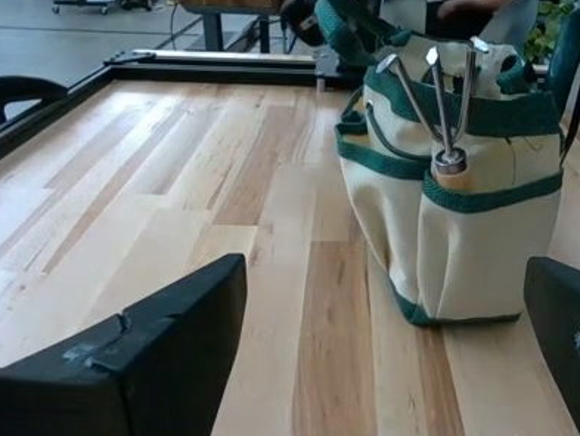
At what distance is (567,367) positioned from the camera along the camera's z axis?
0.282ft

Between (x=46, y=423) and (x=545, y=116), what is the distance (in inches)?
9.65

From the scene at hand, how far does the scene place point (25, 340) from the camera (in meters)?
0.33

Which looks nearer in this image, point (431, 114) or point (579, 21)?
point (431, 114)

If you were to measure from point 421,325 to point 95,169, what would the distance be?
37.8 cm

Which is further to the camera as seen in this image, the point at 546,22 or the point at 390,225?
the point at 546,22

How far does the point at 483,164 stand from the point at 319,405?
0.16 metres

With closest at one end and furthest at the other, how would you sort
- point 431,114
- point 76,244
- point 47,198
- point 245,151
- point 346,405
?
point 431,114 < point 346,405 < point 76,244 < point 47,198 < point 245,151

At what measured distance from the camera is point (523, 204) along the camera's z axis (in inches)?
9.58

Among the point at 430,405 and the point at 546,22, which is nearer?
the point at 430,405

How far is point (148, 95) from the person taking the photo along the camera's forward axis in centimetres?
72.6

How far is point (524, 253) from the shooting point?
265 millimetres

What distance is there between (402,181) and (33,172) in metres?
0.41

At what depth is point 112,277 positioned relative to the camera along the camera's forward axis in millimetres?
374

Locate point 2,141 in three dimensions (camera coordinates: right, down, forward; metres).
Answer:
(-0.311, -0.085, 0.558)

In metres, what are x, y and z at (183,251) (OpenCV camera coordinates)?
(-0.083, 0.027, 0.397)

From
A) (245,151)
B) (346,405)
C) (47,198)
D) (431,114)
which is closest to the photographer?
(431,114)

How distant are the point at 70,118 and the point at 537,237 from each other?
59.2 centimetres

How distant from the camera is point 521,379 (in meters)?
0.27

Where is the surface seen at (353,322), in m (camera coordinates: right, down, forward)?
(0.043, 0.070, 0.322)

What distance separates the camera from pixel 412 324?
1.037 ft

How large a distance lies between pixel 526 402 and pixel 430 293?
81 mm

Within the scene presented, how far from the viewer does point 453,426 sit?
0.25 m
